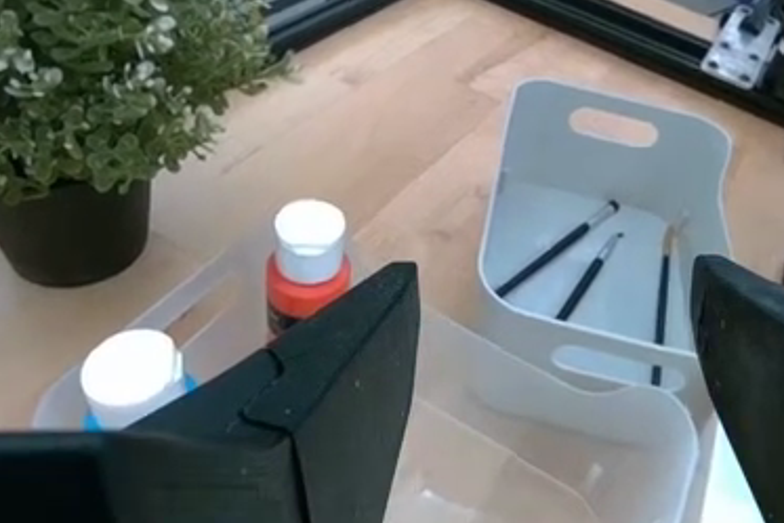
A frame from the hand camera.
1. To stack the potted plant on top of the white cap near [307, 221], which way across the picture must the potted plant be moved, right or left?
a. right
b. left
a
2. Is the strip of image to the left of the potted plant wider than the strip to its right?
a. yes
b. no
b
3. Sweeping upward from the bottom border of the picture, would the potted plant be reached before the white cap near [307, 221]?
a. no
b. yes
a
